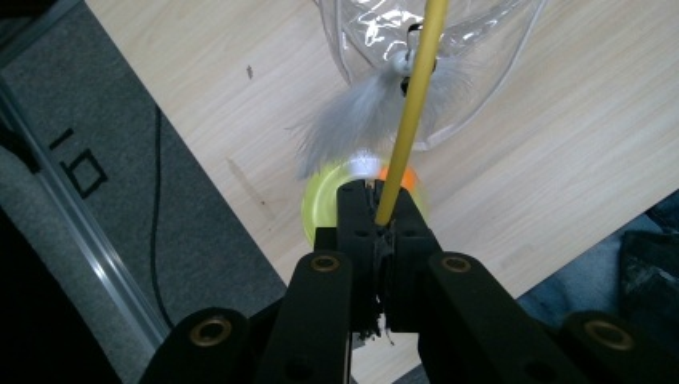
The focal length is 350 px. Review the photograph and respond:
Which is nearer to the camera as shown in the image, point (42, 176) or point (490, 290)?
point (490, 290)

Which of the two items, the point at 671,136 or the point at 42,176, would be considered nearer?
the point at 671,136

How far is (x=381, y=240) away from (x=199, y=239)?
3.540 ft

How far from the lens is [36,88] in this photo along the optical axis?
1.114 metres

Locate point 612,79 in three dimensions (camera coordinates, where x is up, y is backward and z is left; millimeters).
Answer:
(120, -366, -290)

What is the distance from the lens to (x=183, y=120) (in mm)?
410

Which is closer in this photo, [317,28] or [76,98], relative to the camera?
[317,28]

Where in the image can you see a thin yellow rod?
(410, 104)

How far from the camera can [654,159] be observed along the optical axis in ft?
1.192

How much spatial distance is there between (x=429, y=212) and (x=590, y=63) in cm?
23.2

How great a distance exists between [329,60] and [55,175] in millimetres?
1152

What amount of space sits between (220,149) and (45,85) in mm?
1111

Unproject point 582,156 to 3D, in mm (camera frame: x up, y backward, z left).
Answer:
(39, -370, -260)

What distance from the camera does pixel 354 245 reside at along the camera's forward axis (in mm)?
88

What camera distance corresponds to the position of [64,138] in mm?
1105

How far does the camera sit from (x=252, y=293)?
3.455ft

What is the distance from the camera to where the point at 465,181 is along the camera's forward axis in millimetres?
382

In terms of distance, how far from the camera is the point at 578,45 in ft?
1.209
